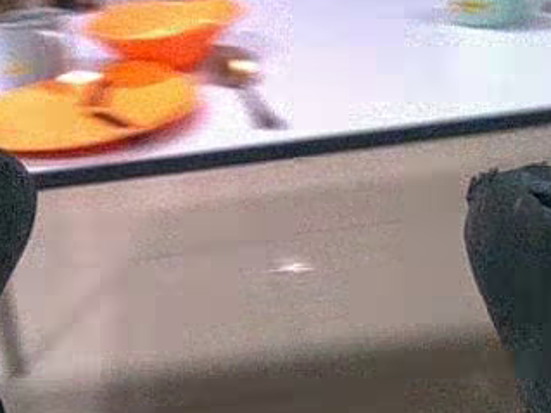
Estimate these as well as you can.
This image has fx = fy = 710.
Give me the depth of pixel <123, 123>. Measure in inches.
I'd estimate 22.6 in.
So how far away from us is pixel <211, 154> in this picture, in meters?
It's roughly 0.526 m from the lens.
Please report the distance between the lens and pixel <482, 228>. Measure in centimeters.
That's 10.1 cm.
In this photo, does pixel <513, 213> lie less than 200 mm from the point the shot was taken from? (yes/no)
Yes
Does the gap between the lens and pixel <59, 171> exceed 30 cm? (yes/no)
Yes
